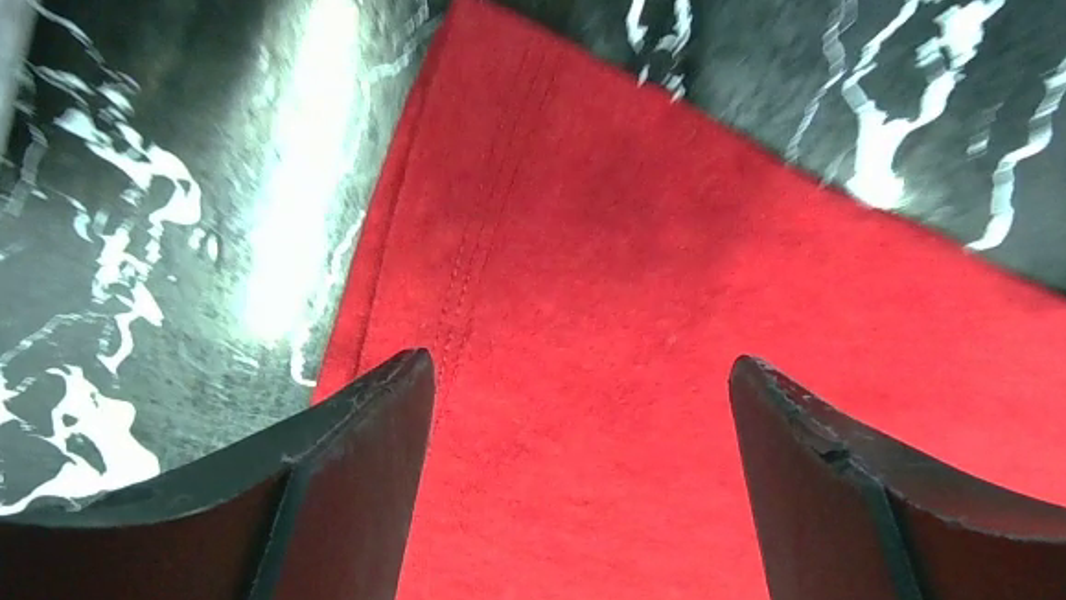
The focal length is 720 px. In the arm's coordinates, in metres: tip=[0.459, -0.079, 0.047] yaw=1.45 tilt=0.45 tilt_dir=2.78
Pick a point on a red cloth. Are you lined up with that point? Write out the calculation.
Red cloth: pixel (586, 245)
Where the gripper would land: (569, 304)
Gap right in the image ≈ 0.004 m
Gap up in the image ≈ 0.016 m
Image right, in the arm's axes = (cos(yaw), sin(yaw)) = (cos(1.45), sin(1.45)) = (0.121, 0.993)
Image up, in the arm's axes = (-sin(yaw), cos(yaw)) = (-0.993, 0.121)
Move = gap right * image right + gap up * image up = 0.004 * (0.121, 0.993) + 0.016 * (-0.993, 0.121) = (-0.015, 0.006) m
Goal = tip + move = (0.459, -0.079) + (-0.015, 0.006) = (0.444, -0.073) m
Length of the move = sqrt((-0.015)^2 + 0.006^2) = 0.016 m
Lined up (within 0.02 m)? 0.016 < 0.02, so yes
